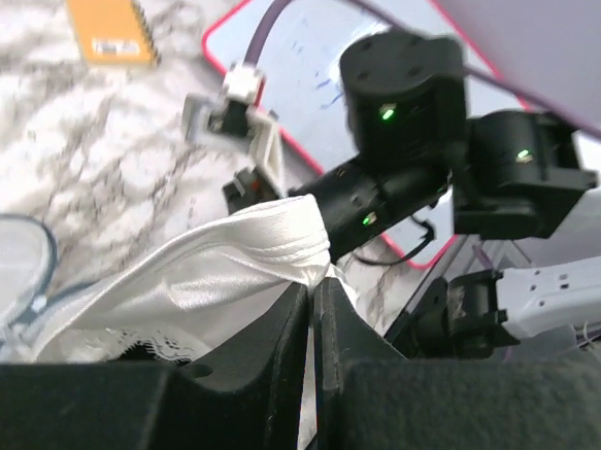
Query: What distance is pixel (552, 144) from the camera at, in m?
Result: Approx. 0.278 meters.
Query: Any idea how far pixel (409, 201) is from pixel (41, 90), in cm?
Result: Approx. 41.5 centimeters.
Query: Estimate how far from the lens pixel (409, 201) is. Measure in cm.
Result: Approx. 29.3 centimeters.
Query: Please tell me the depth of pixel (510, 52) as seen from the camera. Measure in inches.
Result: Approx. 24.3 inches.
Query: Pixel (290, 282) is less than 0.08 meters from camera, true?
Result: No.
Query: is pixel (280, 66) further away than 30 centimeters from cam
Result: Yes.
